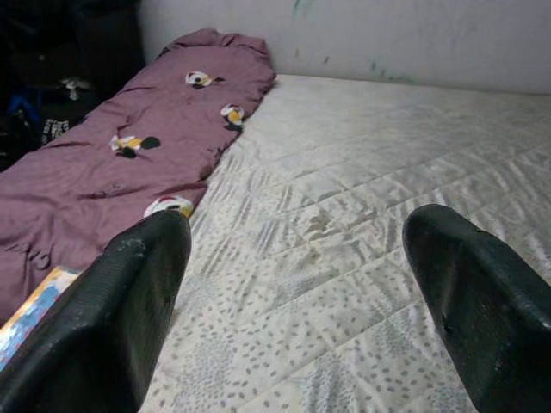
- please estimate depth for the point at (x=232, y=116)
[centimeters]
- 96.7 centimeters
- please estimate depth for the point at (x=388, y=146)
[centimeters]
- 90.4 centimeters
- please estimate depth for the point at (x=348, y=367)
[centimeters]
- 43.6 centimeters
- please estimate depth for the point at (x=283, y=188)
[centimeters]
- 75.1 centimeters
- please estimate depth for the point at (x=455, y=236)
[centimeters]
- 7.7 centimeters
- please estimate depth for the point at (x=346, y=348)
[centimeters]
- 45.6 centimeters
